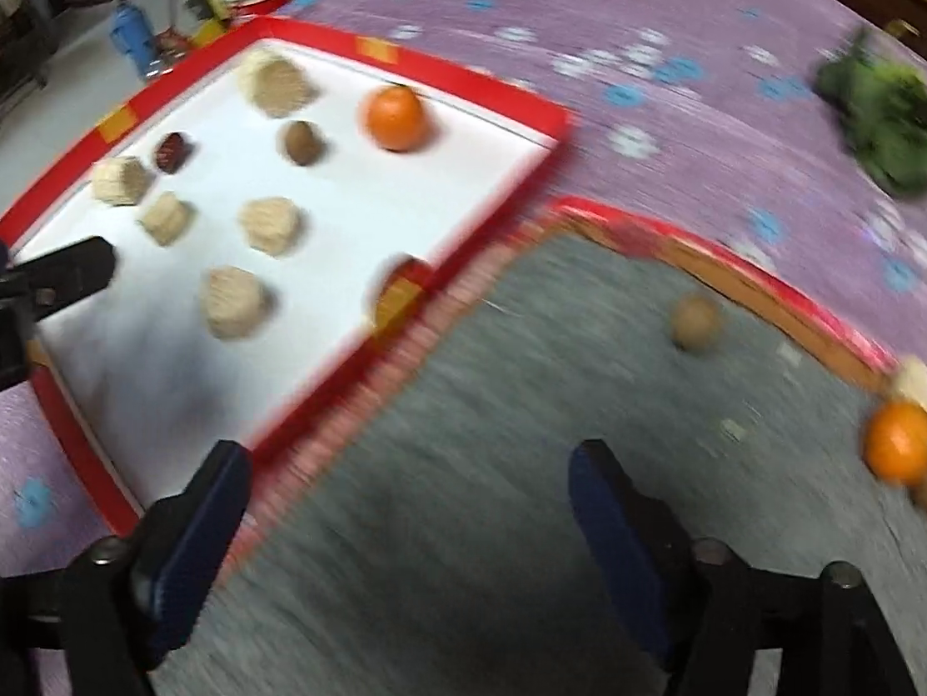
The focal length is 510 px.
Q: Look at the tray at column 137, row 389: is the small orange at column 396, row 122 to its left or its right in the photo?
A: right
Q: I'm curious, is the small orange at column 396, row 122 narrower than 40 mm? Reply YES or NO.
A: YES
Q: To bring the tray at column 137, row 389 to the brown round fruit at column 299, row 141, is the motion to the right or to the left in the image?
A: right
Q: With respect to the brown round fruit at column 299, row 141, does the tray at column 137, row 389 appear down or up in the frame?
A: down
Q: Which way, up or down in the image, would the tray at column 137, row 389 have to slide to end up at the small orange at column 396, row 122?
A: up
